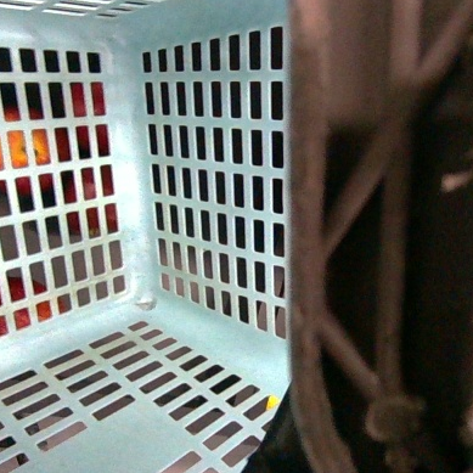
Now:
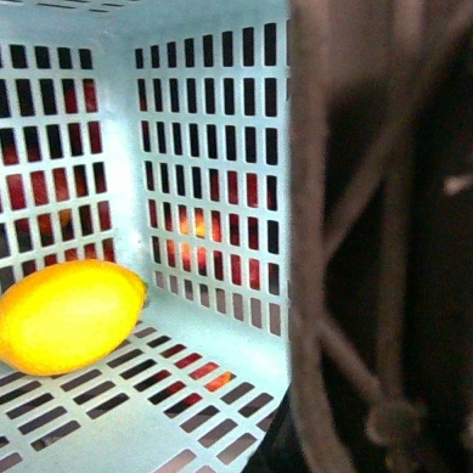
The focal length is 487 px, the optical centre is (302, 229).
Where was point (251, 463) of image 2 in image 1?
on the gripper
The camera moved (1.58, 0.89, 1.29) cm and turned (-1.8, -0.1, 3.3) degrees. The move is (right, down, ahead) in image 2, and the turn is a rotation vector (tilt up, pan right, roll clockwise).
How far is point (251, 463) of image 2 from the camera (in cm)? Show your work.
Match in image 1: it moves with the camera, so can't triangulate
Depth ≈ 5.9 cm
